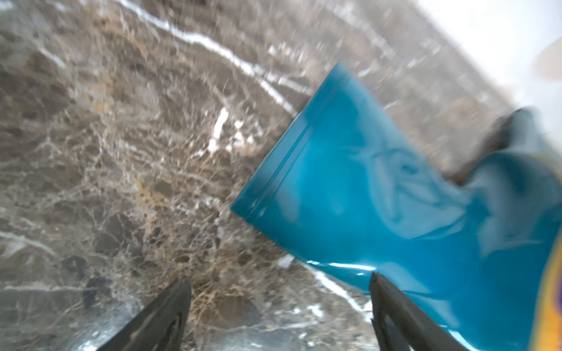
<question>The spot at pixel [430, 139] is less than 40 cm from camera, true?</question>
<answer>Yes</answer>
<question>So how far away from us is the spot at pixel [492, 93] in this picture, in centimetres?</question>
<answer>Approx. 42.9 cm</answer>
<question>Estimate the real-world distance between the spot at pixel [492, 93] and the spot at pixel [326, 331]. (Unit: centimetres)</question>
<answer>Approx. 58.6 cm</answer>
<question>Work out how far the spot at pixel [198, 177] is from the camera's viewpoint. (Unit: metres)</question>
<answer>Approx. 0.143 m</answer>
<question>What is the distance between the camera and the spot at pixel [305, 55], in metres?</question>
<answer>Approx. 0.221 m</answer>
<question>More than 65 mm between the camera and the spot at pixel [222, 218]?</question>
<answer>Yes</answer>
